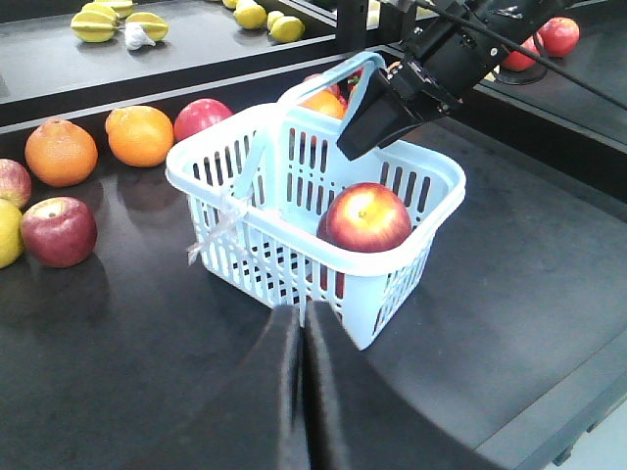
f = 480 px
| range the surface at (505, 279) to the surface at (142, 236) | 0.45 metres |
| direct distance the surface at (500, 138)–the surface at (514, 38) | 0.51 metres |
| the surface at (276, 18) → the surface at (127, 176) length | 0.70 metres |
| estimated depth of the surface at (93, 239) | 0.58 metres |
| larger camera distance the surface at (142, 236) or the surface at (127, 176) | The surface at (127, 176) |
| farthest of the surface at (500, 138) and the surface at (505, 279) | The surface at (500, 138) |
| the surface at (514, 38) depth | 0.36 metres |
| the surface at (276, 18) z distance from camera | 1.24 metres |
